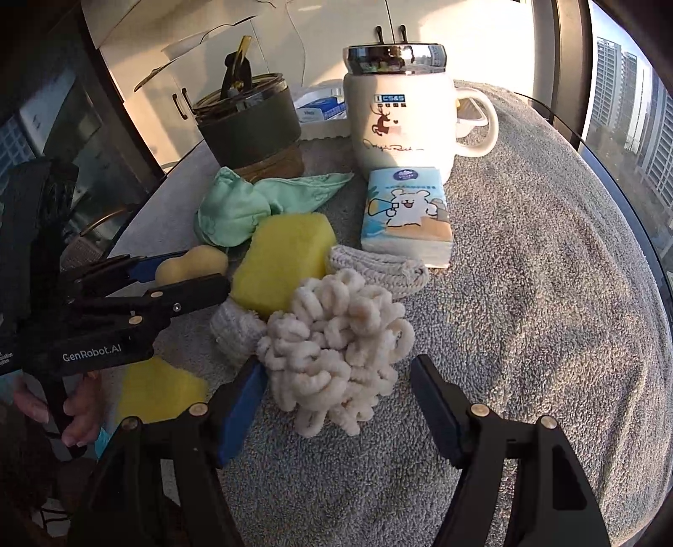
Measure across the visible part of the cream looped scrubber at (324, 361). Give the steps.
Physical size ≈ 6.7 cm
Opposite edges: (286, 412), (382, 286)
Size in the image = sqrt((382 - 286)^2 + (412 - 286)^2) = 158 px
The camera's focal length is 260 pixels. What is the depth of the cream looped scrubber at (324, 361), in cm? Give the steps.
Depth = focal length * physical size / size in the image = 260 * 6.7 / 158 = 11.0 cm
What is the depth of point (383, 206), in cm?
14.9
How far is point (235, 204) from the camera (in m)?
0.15
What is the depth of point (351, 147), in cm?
25.2
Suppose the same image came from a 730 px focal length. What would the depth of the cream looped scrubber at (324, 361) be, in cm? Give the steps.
Depth = focal length * physical size / size in the image = 730 * 6.7 / 158 = 31.0 cm
